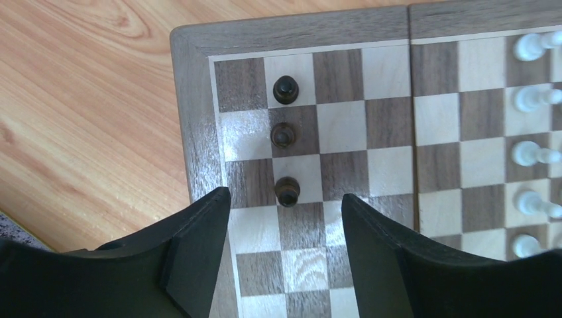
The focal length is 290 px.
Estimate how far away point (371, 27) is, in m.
0.17
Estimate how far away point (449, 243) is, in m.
0.19
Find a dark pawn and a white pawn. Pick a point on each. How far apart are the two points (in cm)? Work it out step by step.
Dark pawn: at (285, 86), depth: about 15.1 cm
White pawn: at (533, 43), depth: about 16.6 cm
Offset across the image: about 14.9 cm
Depth offset = 16.6 - 15.1 = 1.5 cm
Distance = sqrt(offset across the image^2 + depth offset^2) = sqrt(14.9^2 + 1.5^2) = 15.0 cm
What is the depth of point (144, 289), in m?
0.06
